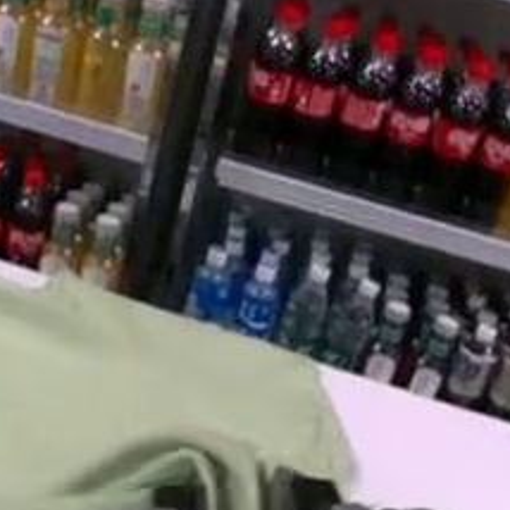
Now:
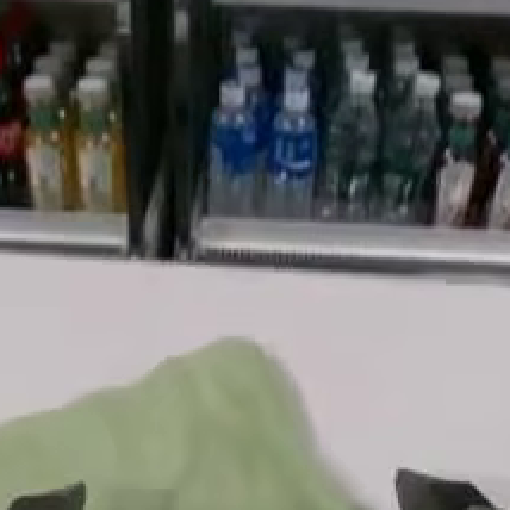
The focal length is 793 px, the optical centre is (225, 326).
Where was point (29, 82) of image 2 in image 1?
[60, 206]
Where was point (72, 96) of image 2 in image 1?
[90, 227]
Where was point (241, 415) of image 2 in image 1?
[139, 377]
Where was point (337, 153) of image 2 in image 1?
[289, 323]
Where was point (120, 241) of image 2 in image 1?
hidden
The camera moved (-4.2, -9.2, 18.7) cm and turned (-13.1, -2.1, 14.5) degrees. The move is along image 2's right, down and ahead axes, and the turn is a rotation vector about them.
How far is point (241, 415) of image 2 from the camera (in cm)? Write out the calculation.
In image 1: (139, 377)
Lens distortion: small
Without the rotation = (139, 377) rotated by (13.1, 2.1, -14.5) degrees = (160, 213)
Disparity in y = 213 − 415 = -202 px
Pixels from centre = 213 − 326 = -113 px
Depth = (focal length × move down − pixels from centre × move ahead) / disparity = (793 × (-9.2) − (-113) × 18.7) / (-202) = (-7295.6 − (-2113.1)) / (-202) = -5182.5 / (-202) = 25.7 cm
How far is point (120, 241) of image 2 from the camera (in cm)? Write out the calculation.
In image 1: hidden, so can't triangulate
Depth ≈ 108.4 cm
